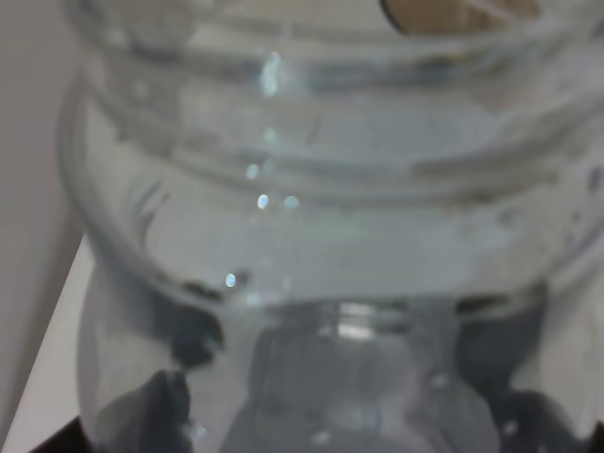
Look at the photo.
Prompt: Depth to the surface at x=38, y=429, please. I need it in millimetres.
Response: ~321 millimetres.

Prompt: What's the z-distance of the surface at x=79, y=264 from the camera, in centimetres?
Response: ~30.6 centimetres.

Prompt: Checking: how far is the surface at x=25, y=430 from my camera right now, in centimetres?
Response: ~32.7 centimetres.

